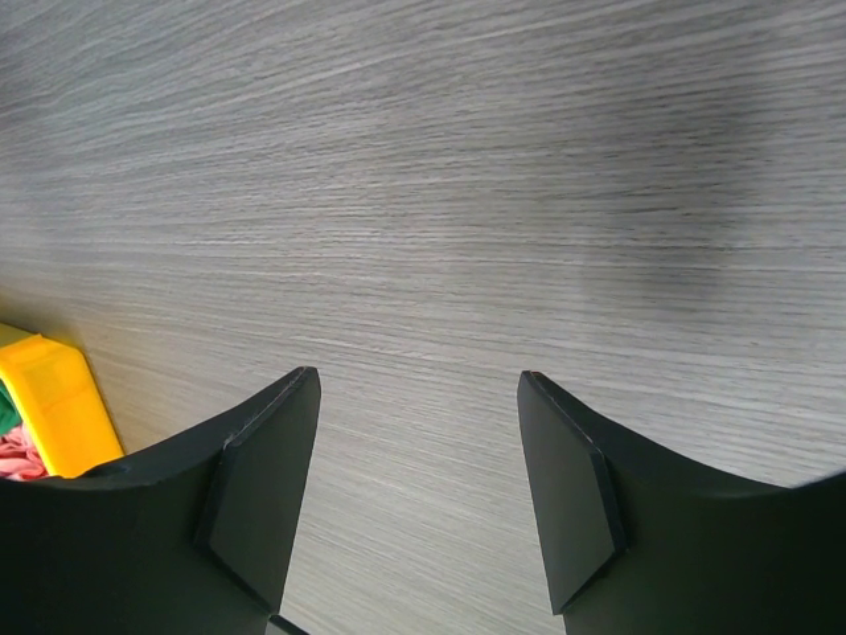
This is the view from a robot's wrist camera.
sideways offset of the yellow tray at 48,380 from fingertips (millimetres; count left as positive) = 318
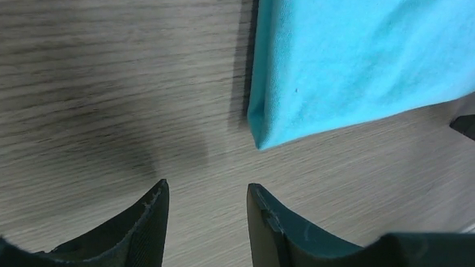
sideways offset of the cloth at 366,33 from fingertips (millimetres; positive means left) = -83
